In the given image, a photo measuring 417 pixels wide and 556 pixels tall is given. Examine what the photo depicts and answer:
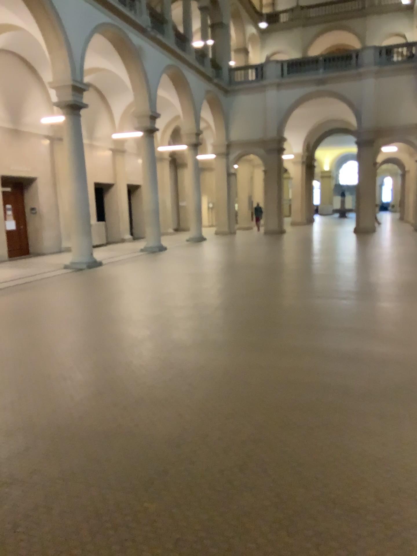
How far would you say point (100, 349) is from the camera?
15.9 ft

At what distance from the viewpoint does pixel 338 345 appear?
15.8ft

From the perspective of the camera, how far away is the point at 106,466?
8.98 ft

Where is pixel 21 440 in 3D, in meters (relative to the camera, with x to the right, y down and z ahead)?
(-1.25, 1.14, 3.08)

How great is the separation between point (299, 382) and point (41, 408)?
83.4 inches

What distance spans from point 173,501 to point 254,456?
24.1 inches

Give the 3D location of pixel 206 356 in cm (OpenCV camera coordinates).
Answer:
(-1, 85, 462)

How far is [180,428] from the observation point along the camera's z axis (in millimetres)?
3184

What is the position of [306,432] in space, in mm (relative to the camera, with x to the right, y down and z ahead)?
(661, 1075, 3074)

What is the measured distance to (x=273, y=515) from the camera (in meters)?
2.28

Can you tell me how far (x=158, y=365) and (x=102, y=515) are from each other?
211cm

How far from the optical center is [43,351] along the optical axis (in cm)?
482

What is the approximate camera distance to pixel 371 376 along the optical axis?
3992 mm

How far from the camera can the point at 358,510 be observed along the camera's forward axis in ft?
7.52

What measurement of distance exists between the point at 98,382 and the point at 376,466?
2391 millimetres

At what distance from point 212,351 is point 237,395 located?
1063 mm

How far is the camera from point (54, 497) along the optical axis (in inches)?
97.0
